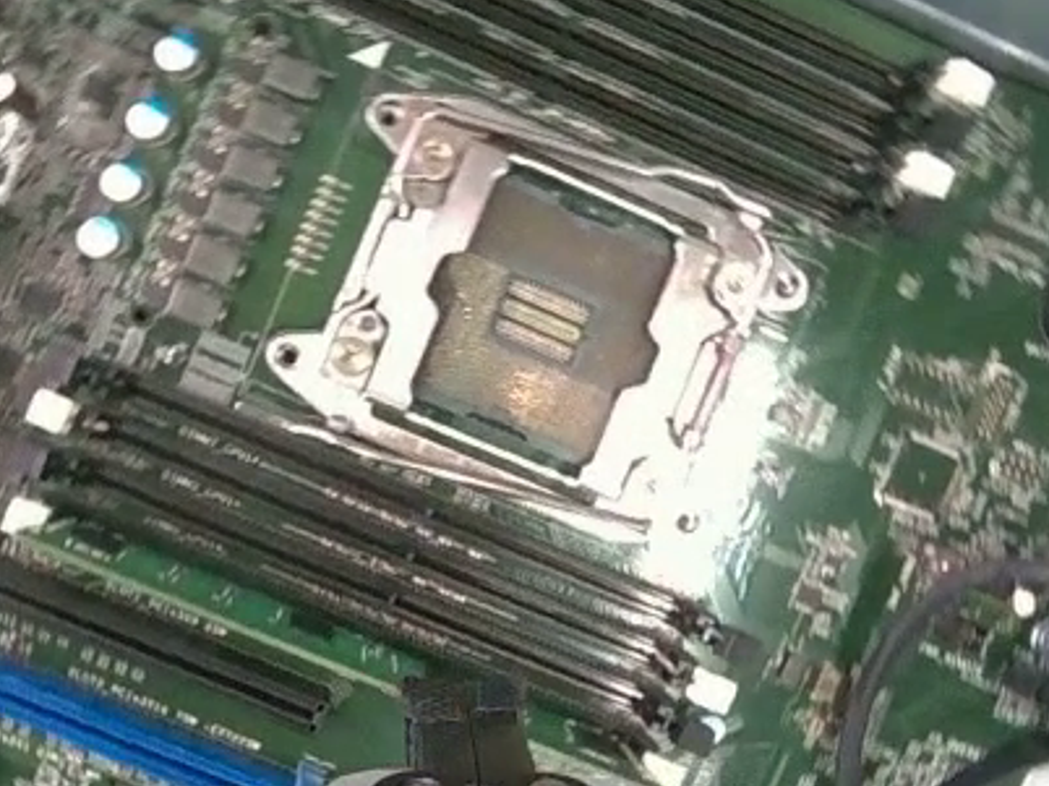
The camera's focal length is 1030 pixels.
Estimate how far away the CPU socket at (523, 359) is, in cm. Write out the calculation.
Real size ≈ 7.6 cm
Edges: (482, 488), (592, 150)
Size in the image = √((592 − 482)² + (488 − 150)²) = 355 px
Depth = focal length × real size / size in the image = 1030 × 7.6 / 355 = 22.1 cm
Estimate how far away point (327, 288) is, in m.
0.22
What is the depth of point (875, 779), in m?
0.23
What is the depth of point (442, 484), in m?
0.22
